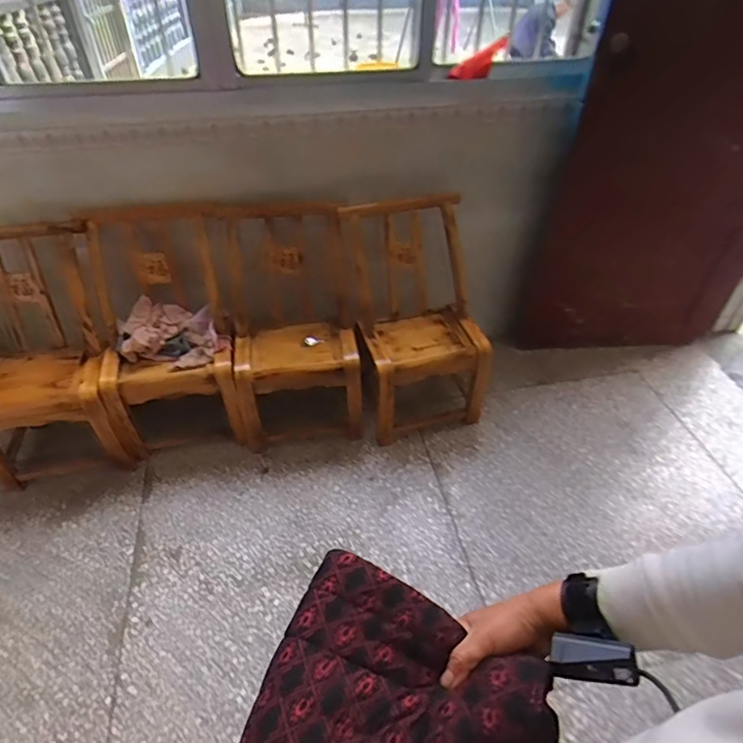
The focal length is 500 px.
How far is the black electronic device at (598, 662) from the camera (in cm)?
43.6
